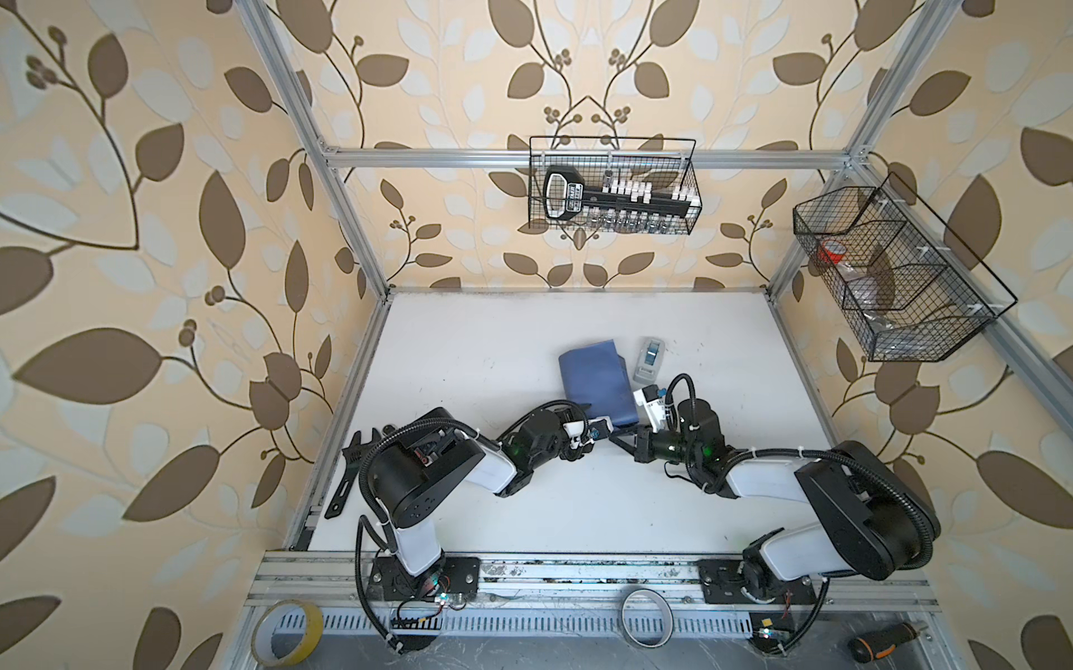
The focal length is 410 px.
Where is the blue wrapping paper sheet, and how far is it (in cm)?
(597, 377), 95.3 cm
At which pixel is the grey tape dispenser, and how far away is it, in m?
(651, 357), 1.020 m
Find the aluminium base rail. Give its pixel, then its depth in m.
(280, 579), 0.771 m
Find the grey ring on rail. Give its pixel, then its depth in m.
(666, 627), 0.714 m
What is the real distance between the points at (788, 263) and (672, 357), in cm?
44.5
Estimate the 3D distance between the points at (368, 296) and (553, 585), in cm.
90.9
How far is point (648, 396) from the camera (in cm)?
81.4
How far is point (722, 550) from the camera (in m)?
0.790
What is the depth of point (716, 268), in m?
1.202
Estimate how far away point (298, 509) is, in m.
0.887
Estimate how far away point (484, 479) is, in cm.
61.2
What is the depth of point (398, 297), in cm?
123.2
